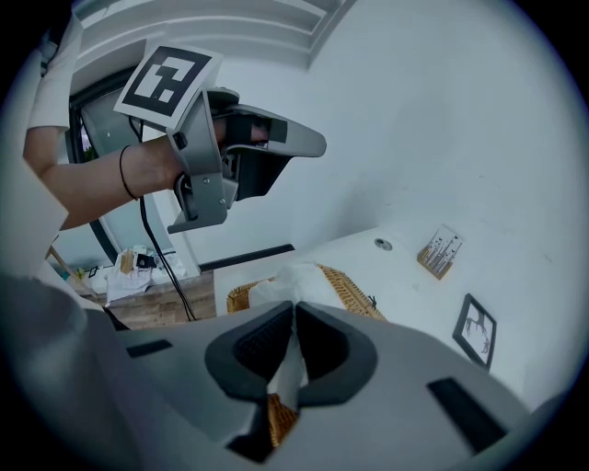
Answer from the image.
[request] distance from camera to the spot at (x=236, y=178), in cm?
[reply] It's roughly 14.6 cm from the lens.
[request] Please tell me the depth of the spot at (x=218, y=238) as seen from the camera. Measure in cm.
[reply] 91.8 cm, roughly.
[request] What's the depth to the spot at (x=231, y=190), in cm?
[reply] It's 11.6 cm away.
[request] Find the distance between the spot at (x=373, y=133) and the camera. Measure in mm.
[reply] Around 426 mm.
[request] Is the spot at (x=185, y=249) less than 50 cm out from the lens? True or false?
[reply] False.
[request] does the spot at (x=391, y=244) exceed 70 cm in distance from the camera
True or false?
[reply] False.
